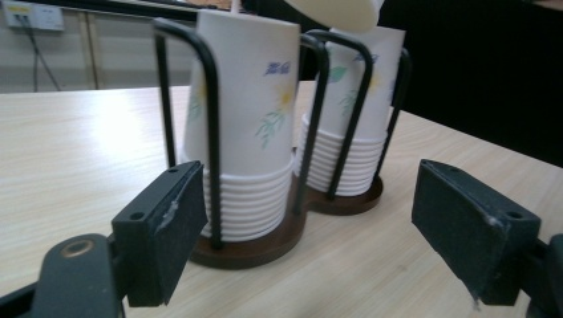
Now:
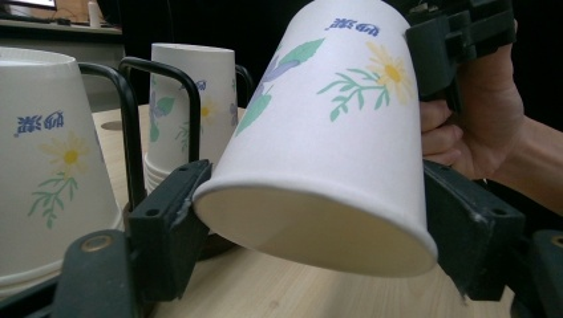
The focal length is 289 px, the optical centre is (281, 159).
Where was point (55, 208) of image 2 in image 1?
[269, 135]
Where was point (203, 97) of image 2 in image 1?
[374, 69]
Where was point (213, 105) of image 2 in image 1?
[378, 78]
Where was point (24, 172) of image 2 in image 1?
[261, 103]
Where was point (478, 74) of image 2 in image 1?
out of view
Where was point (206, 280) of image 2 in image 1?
[340, 231]
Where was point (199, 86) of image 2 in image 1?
[373, 59]
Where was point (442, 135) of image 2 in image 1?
out of view
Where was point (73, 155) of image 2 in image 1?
[287, 98]
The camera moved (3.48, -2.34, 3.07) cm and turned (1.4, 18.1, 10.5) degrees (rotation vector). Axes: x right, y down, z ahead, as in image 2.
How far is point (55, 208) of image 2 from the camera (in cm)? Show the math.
Same point in image 1: (269, 135)
Lens distortion: small
Without the rotation = (269, 135) rotated by (-1.4, -18.1, -10.5) degrees = (170, 152)
Parallax in x = 170 - 55 = 115 px
Pixels from centre = 170 - 281 = -111 px
Depth = (focal length × move right - pixels from centre × move ahead) / parallax = (289 × 3.48 - (-111) × 3.07) / 115 = (1005.72 - (-340.77)) / 115 = 1346.49 / 115 = 11.7 cm
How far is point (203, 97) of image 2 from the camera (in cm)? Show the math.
Same point in image 1: (374, 69)
Lens distortion: small
Without the rotation = (374, 69) rotated by (-1.4, -18.1, -10.5) degrees = (264, 74)
Parallax in x = 264 - 203 = 61 px
Pixels from centre = 264 - 281 = -17 px
Depth = (focal length × move right - pixels from centre × move ahead) / parallax = (289 × 3.48 - (-17) × 3.07) / 61 = (1005.72 - (-52.19)) / 61 = 1057.91 / 61 = 17.3 cm
